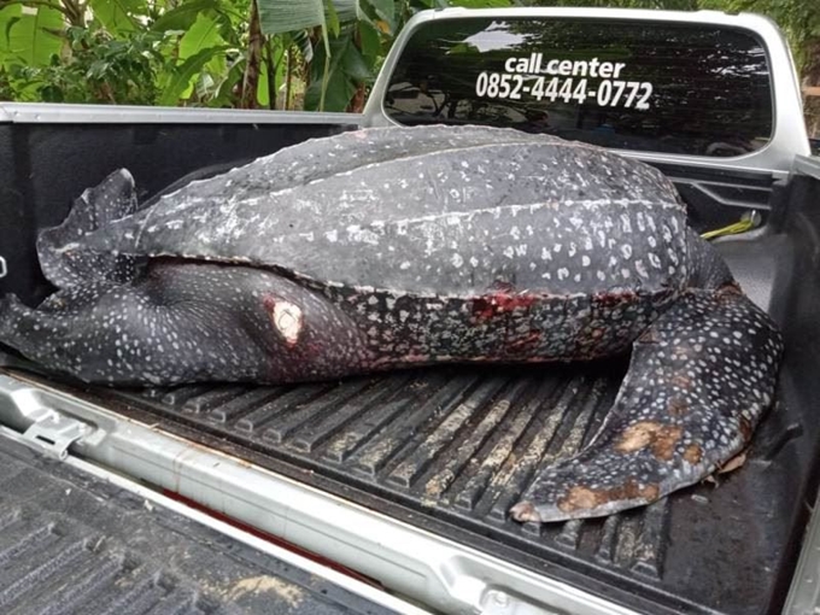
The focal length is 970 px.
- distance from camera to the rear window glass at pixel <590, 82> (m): 3.24
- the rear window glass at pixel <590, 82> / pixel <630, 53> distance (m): 0.16
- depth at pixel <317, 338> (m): 2.69
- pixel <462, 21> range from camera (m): 3.49
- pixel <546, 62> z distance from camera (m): 3.30
